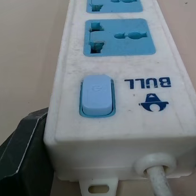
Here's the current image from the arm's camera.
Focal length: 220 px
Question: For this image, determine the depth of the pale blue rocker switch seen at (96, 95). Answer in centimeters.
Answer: 7.8 centimeters

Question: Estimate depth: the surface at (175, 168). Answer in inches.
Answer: 3.1 inches

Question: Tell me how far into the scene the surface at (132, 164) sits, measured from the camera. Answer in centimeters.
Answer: 7.9 centimeters

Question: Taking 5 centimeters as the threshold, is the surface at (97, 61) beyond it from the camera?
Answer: yes

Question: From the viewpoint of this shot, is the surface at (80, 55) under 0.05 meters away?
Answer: no

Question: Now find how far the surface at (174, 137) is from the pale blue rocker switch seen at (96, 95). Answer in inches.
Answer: 1.1 inches

